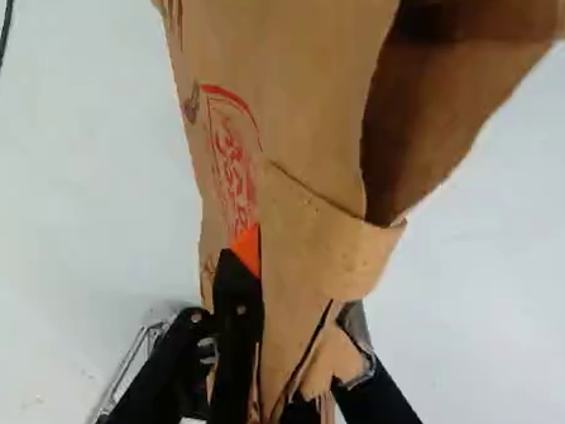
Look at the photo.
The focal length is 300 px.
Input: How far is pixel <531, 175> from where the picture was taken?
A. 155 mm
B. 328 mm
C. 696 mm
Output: C
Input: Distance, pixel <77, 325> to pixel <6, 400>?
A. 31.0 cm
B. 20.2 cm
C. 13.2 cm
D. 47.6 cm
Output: D
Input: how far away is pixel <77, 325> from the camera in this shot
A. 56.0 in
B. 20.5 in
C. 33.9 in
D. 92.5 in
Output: C
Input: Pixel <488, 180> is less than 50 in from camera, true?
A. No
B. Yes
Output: B
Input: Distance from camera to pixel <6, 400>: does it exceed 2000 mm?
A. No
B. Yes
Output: A
